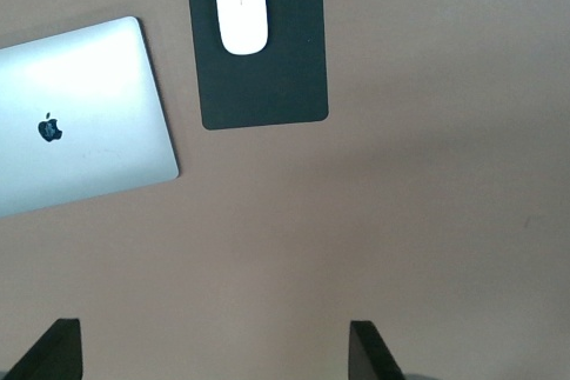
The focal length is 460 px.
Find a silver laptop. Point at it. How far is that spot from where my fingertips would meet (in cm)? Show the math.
Where the fingertips would meet: pixel (214, 344), depth: about 16.4 cm
Silver laptop: pixel (49, 120), depth: about 59.7 cm
Ahead = object depth - fingertip depth = 59.7 - 16.4 = 43.3 cm
Right of the fingertips: about -24.4 cm
Down from the fingertips: about -13.0 cm
Straight-line distance = sqrt(ahead^2 + right^2 + down^2) = sqrt(43.3^2 + (-24.4)^2 + (-13.0)^2) = 51.4 cm
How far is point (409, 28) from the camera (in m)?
0.565
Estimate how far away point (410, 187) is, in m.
0.615
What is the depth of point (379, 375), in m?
0.117
